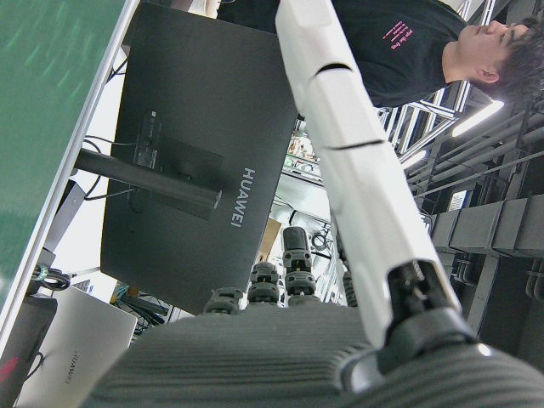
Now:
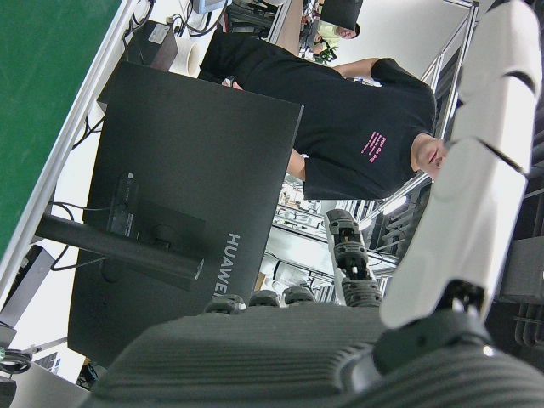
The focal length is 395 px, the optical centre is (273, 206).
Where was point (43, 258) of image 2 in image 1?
[76, 191]
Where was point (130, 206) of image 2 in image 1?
[154, 143]
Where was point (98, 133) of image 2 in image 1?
[122, 75]
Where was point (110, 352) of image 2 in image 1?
[138, 275]
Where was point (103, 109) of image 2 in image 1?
[126, 52]
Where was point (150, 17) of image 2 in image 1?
out of view
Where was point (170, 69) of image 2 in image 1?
[189, 9]
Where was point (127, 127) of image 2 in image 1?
[149, 67]
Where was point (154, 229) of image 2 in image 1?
[175, 164]
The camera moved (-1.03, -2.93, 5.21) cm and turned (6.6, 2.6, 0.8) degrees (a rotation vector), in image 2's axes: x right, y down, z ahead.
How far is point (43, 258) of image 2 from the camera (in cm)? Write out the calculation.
In image 1: (76, 191)
Lens distortion: small
Without the rotation = (76, 191) rotated by (-6.6, -2.6, -0.8) degrees = (53, 240)
Disparity in y = 240 - 258 = -18 px
Pixels from centre = 240 - 206 = 34 px
Depth = (focal length * move down - pixels from centre * move ahead) / disparity = (395 * (-2.93) - 34 * 5.21) / (-18) = (-1157.35 - 177.14) / (-18) = -1334.49 / (-18) = 74.1 cm
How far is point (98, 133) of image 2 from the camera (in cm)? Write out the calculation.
In image 1: (122, 75)
Lens distortion: small
Without the rotation = (122, 75) rotated by (-6.6, -2.6, -0.8) degrees = (105, 124)
Disparity in y = 124 - 133 = -9 px, too small to triangulate
Estimated depth: about 80.6 cm
